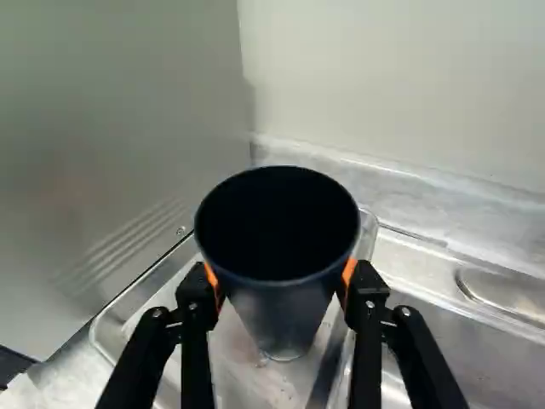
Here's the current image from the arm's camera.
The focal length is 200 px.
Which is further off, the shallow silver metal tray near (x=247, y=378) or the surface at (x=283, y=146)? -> The surface at (x=283, y=146)
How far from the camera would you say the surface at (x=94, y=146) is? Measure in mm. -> About 158 millimetres
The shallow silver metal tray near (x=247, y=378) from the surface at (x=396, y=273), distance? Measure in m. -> About 0.231 metres
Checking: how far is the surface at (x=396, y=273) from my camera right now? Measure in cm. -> About 28.8 centimetres
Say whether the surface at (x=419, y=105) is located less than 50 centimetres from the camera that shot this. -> Yes
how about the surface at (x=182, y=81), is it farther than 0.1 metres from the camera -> Yes
